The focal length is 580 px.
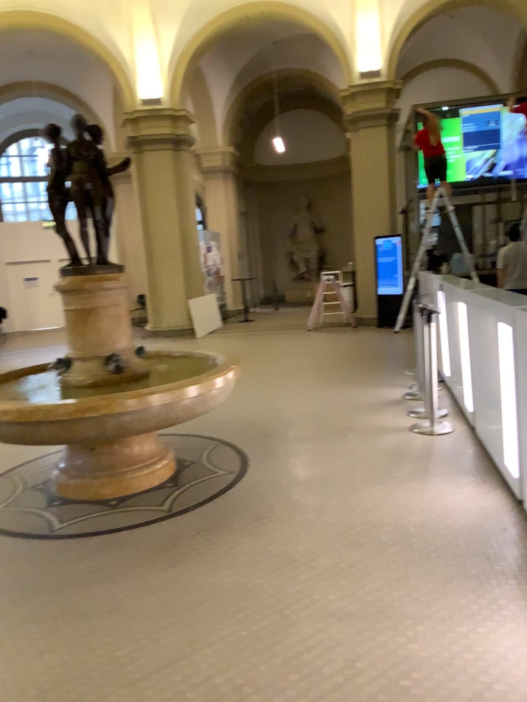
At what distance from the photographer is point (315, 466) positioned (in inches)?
165

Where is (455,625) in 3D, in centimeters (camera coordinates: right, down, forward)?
(77, 111, 233)

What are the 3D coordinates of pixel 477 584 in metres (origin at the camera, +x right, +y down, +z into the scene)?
(0.95, 1.05, 2.59)

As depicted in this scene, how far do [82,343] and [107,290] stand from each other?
402 mm

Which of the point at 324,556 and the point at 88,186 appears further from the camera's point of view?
the point at 88,186

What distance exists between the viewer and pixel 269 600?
2.59 meters

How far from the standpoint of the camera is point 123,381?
13.6ft

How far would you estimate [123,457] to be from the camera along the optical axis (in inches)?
163

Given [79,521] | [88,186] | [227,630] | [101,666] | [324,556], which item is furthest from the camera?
[88,186]

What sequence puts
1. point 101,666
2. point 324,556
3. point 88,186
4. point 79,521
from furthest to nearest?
point 88,186 → point 79,521 → point 324,556 → point 101,666

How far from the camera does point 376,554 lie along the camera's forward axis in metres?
2.92

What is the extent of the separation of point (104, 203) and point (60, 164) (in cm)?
38

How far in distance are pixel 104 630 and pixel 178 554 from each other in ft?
2.17

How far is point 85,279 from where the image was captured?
156 inches

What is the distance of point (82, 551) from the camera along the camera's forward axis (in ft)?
10.5

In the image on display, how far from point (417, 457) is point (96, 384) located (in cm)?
234

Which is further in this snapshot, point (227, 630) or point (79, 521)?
point (79, 521)

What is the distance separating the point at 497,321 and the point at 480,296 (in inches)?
20.8

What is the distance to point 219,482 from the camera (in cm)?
400

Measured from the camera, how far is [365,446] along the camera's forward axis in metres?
4.51

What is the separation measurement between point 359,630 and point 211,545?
104cm

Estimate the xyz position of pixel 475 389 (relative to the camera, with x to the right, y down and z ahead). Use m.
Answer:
(1.46, 0.28, 4.04)

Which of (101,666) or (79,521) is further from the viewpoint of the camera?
(79,521)
